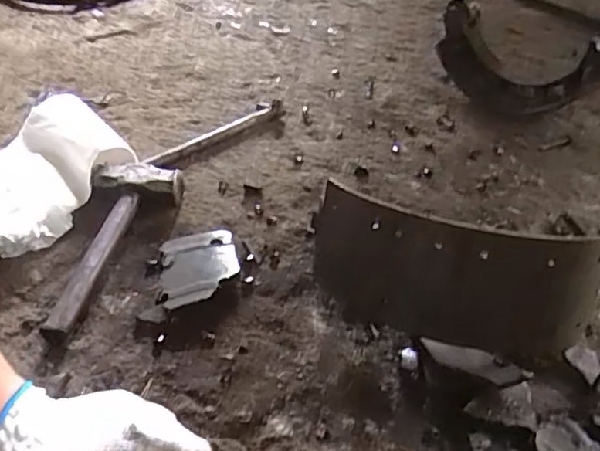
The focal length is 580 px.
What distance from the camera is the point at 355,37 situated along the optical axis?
54.74 inches

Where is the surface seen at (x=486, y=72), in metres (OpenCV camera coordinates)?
(0.362, -0.296, 1.144)

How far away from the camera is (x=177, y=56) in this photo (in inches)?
50.25

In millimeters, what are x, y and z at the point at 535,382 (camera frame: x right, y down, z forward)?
(262, 175, 641)

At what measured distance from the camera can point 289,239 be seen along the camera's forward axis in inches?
30.85

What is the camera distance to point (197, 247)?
2.454ft

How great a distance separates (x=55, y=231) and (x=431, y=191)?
1.777 feet

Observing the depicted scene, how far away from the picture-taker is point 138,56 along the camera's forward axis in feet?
4.196

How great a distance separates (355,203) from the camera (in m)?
0.638

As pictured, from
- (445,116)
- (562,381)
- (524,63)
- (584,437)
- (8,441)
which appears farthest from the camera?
(524,63)

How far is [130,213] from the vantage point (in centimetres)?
78.0

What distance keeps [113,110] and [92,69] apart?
0.628 ft

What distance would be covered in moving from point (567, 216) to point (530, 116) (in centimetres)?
33.1

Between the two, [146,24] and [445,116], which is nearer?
[445,116]

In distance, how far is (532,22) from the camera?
1.481 meters

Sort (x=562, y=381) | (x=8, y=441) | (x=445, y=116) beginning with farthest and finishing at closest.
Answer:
(x=445, y=116) → (x=562, y=381) → (x=8, y=441)

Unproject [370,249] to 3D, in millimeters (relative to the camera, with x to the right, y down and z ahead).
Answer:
(77, 26, 637)

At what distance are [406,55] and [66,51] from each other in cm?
74.3

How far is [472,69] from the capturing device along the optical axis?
115.9 cm

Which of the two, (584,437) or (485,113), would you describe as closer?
(584,437)

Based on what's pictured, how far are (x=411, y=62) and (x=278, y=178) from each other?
0.533m

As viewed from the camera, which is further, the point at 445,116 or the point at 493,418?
the point at 445,116

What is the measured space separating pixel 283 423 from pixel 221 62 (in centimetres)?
90.3
